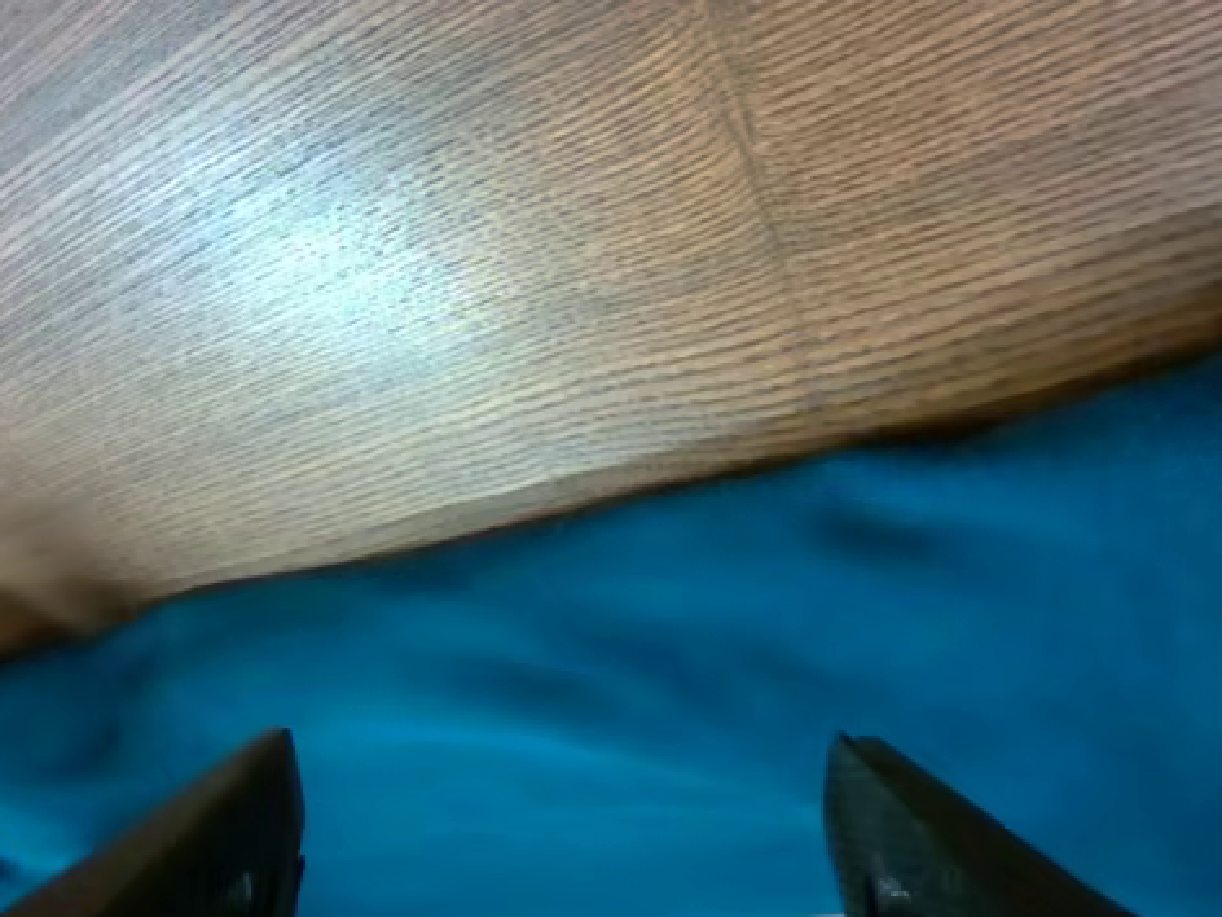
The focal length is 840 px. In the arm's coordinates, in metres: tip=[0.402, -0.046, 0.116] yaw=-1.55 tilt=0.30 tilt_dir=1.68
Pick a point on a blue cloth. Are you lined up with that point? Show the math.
Blue cloth: pixel (1088, 597)
Where the gripper would land: (741, 388)
Gap right in the picture: about 0.076 m
Gap up in the picture: about -0.023 m
Picture right, in the arm's axes = (cos(yaw), sin(yaw)) = (cos(-1.55), sin(-1.55)) = (0.021, -1.000)
Picture up, in the arm's axes = (-sin(yaw), cos(yaw)) = (1.000, 0.021)
Move = gap right * picture right + gap up * picture up = 0.076 * (0.021, -1.000) + (-0.023) * (1.000, 0.021) = (-0.021, -0.076) m
Goal = tip + move = (0.402, -0.046) + (-0.021, -0.076) = (0.381, -0.122) m
Distance to move = sqrt((-0.021)^2 + (-0.076)^2) = 0.079 m
Lined up (within 0.02 m)? 0.079 >= 0.02, so no
